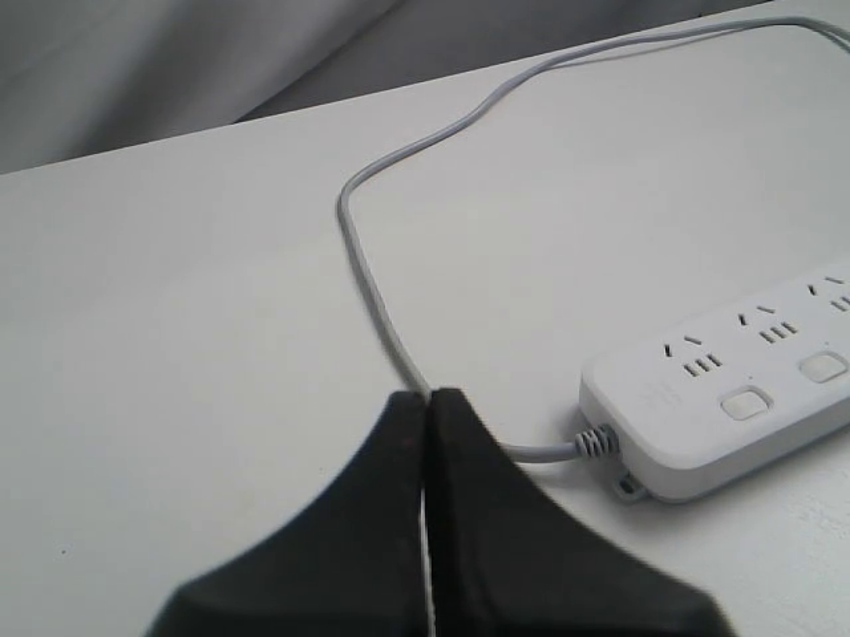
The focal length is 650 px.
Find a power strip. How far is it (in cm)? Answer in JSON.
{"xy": [715, 397], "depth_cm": 27.2}
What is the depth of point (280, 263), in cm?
42.1
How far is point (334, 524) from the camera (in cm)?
7.3
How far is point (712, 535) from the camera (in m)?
0.258
